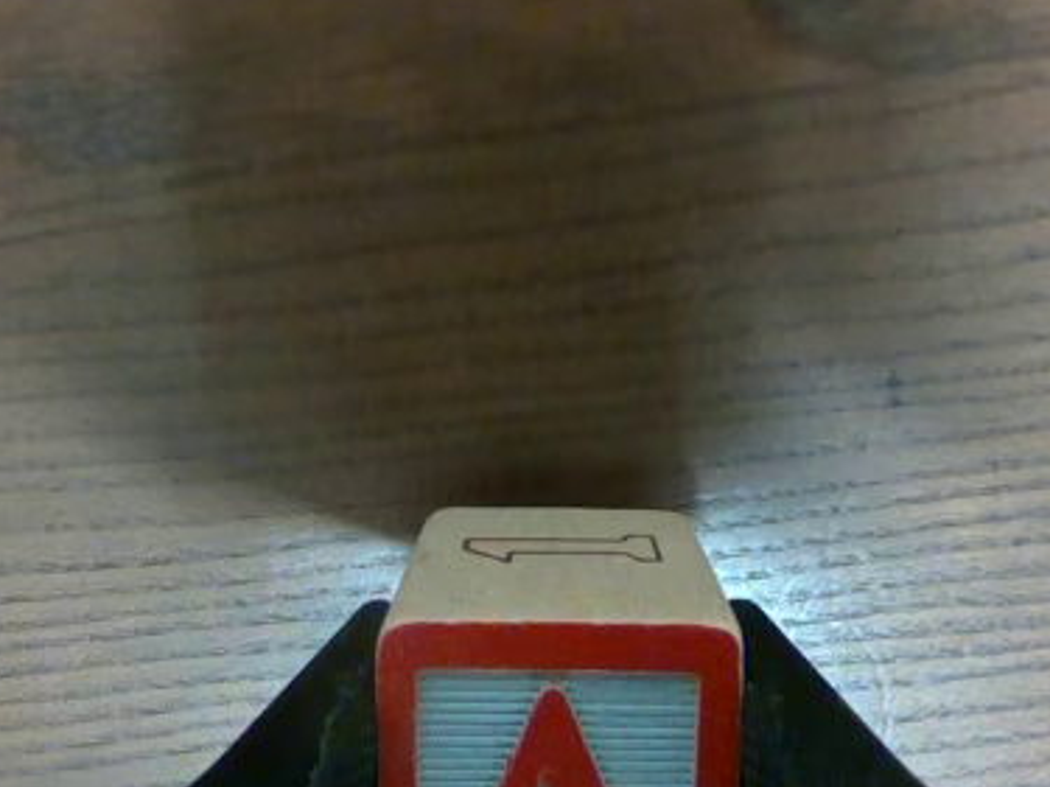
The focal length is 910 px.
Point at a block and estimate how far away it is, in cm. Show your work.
Position in the image: (558, 651)
Edges: (379, 673), (740, 673)
Apparent span = 740 − 379 = 361 px
Physical span ≈ 2.8 cm
Depth = focal length × physical span / apparent span = 910 × 2.8 / 361 = 7.1 cm
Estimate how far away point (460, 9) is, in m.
0.09
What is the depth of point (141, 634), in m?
0.11
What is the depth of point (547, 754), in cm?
7.1
